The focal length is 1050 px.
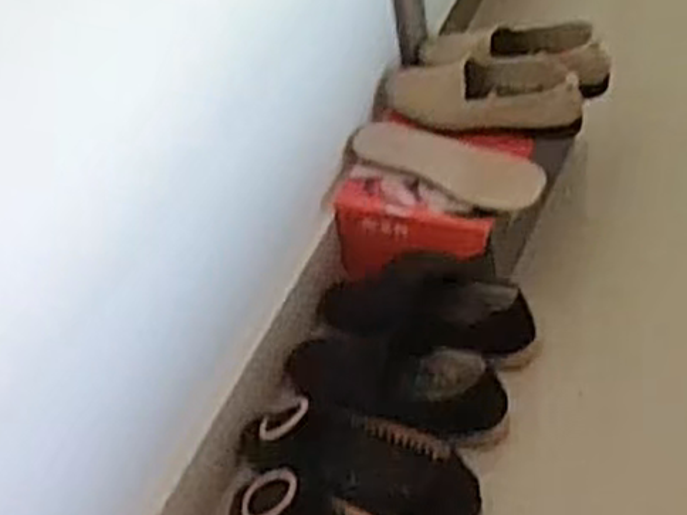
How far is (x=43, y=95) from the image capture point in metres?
0.824

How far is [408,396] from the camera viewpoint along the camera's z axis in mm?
1035

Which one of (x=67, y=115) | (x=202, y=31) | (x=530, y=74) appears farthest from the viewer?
(x=530, y=74)

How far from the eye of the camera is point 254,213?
106.0 cm

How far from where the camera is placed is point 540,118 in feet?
3.940

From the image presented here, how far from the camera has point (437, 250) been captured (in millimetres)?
1119

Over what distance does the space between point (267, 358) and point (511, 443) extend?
10.47 inches

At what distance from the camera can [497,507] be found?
3.224 feet

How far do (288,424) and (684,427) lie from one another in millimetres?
412

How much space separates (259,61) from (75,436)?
1.308 feet

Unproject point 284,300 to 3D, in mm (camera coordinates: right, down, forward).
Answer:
(-61, 45, 1113)

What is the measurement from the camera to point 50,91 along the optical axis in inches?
32.64

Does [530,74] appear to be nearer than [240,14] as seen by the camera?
No

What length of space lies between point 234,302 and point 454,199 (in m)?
0.269

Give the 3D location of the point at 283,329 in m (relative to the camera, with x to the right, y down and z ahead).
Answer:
(-0.063, 0.077, 1.110)

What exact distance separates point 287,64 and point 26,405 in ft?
1.444

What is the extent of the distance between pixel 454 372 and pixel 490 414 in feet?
0.179

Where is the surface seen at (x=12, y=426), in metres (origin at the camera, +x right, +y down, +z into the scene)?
(-0.249, 0.128, 0.812)

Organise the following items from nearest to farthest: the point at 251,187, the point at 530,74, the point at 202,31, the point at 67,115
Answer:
the point at 67,115 → the point at 202,31 → the point at 251,187 → the point at 530,74

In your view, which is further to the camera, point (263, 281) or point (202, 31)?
point (263, 281)

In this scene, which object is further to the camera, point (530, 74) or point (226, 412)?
point (530, 74)

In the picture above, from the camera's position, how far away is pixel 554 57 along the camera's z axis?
3.879 ft

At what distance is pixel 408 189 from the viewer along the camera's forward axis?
1.167m
